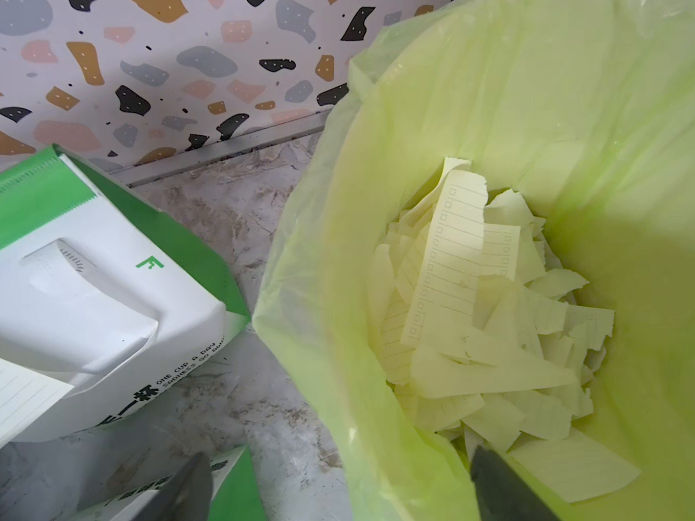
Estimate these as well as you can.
- How far is the point at (121, 480) from where the picture was taken?
a) 17.2 centimeters
b) 37.2 centimeters
- b)
- Estimate depth: the point at (504, 24).
a) 2.9 centimeters
b) 5.2 centimeters
c) 16.3 centimeters
d) 9.2 centimeters
- c)
- what is distance of the point at (75, 329) to the camera
a) 14.1 centimeters
b) 24.8 centimeters
c) 43.4 centimeters
- b)
- The point at (274, 10) and the point at (68, 166): which one is nearer to the camera?
a) the point at (274, 10)
b) the point at (68, 166)
- b)
- Can you measure the point at (121, 480) to the point at (274, 10)?
a) 26.7 centimeters
b) 48.8 centimeters
- b)
- How far away from the viewer does the point at (645, 86) sit?
a) 9.2 centimeters
b) 38.8 centimeters
c) 18.9 centimeters
d) 79.7 centimeters
- c)
- Q: distance between the point at (504, 24) and the point at (68, 166)?
a) 48.3 centimeters
b) 23.0 centimeters
- b)
- For this image, is the point at (84, 474) less than 90 centimeters away from the camera?
a) No
b) Yes
- b)
